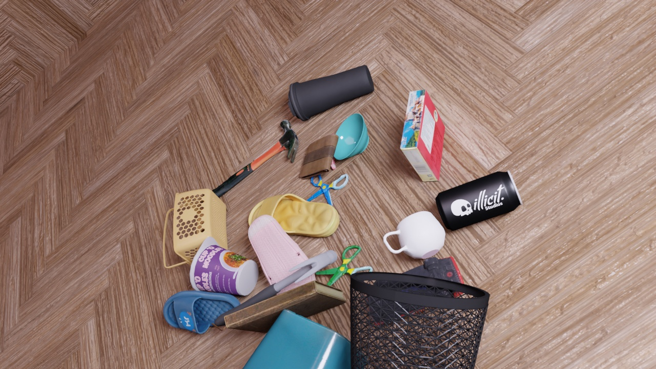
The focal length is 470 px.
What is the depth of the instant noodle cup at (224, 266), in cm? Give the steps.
Edge pixels: (190, 267), (258, 267)
Real size across the view ≈ 16.0 cm
Apparent size = 258 - 190 = 68 px
Depth = focal length × real size / apparent size = 470 × 16.0 / 68 = 110.6 cm
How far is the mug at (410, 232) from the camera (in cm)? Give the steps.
Edge pixels: (383, 236), (445, 236)
Real size across the view ≈ 12.1 cm
Apparent size = 445 - 383 = 62 px
Depth = focal length × real size / apparent size = 470 × 12.1 / 62 = 91.7 cm
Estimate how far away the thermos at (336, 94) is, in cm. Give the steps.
Edge pixels: (288, 104), (373, 83)
Real size across the view ≈ 23.3 cm
Apparent size = √((373 - 288)² + (104 - 83)²) = 88 px
Depth = focal length × real size / apparent size = 470 × 23.3 / 88 = 124.4 cm
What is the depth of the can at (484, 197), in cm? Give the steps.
Edge pixels: (439, 215), (516, 187)
Real size across the view ≈ 15.8 cm
Apparent size = √((516 - 439)² + (215 - 187)²) = 82 px
Depth = focal length × real size / apparent size = 470 × 15.8 / 82 = 90.6 cm
